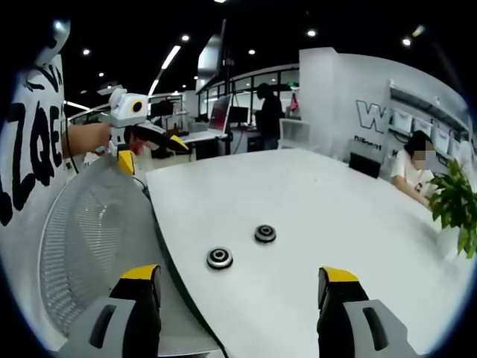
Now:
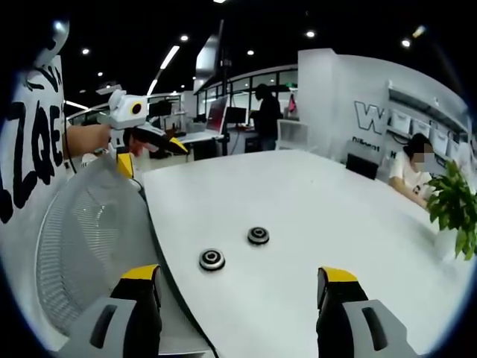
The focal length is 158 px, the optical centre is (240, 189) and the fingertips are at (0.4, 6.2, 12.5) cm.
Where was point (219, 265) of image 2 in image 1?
[226, 263]
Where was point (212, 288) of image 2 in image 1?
[219, 286]
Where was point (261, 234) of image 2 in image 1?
[268, 232]
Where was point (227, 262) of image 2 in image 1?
[235, 260]
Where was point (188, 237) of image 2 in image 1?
[194, 236]
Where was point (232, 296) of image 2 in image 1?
[240, 294]
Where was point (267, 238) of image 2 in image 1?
[274, 236]
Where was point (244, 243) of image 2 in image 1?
[252, 241]
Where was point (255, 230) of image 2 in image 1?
[262, 228]
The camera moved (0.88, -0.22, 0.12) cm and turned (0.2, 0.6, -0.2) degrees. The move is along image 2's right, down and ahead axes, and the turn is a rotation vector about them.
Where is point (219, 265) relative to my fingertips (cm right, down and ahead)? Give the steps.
Same point in image 1: (226, 263)
Lens distortion: small
Without the rotation = (226, 263) rotated by (-0.2, -0.6, 0.2) degrees = (224, 264)
Disparity in x = 224 - 219 = 5 px, too small to triangulate
Depth ~ 23.0 cm
Right of the camera ~ -3.4 cm
Down from the camera ~ 12.0 cm
Offset = (right, down, depth) - fingertips = (-3.4, 12.0, 23.0) - (0.4, 6.2, 12.5) = (-3.8, 5.8, 10.5) cm
Is that point where the fingertips would close? no
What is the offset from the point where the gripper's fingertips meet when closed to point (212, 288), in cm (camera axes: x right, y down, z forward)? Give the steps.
Same point in image 1: (219, 286)
Lens distortion: too large to triangulate
Depth ~ 20.4 cm
Right of the camera ~ -4.3 cm
Down from the camera ~ 15.0 cm
Offset = (right, down, depth) - fingertips = (-4.3, 15.0, 20.4) - (0.4, 6.2, 12.5) = (-4.7, 8.8, 7.9) cm
Is that point where the fingertips would close? no
